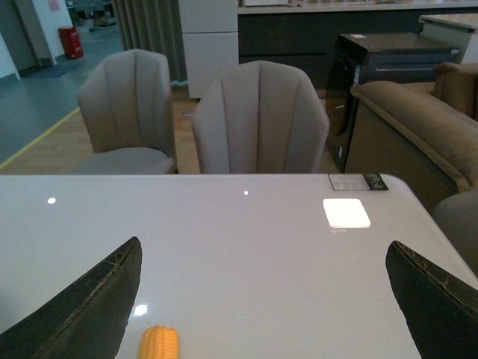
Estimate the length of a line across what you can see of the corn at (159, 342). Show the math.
Real span: about 4.6 cm
Endpoints: (140, 342), (178, 342)
Apparent span = 178 - 140 = 38 px
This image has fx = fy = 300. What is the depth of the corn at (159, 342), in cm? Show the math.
Distance = focal length * real span / apparent span = 300 * 4.6 / 38 = 36.3 cm
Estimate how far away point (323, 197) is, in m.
0.731
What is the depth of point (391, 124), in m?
1.335
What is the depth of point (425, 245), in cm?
58.7
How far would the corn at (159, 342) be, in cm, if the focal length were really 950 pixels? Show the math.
Distance = focal length * real span / apparent span = 950 * 4.6 / 38 = 115.0 cm
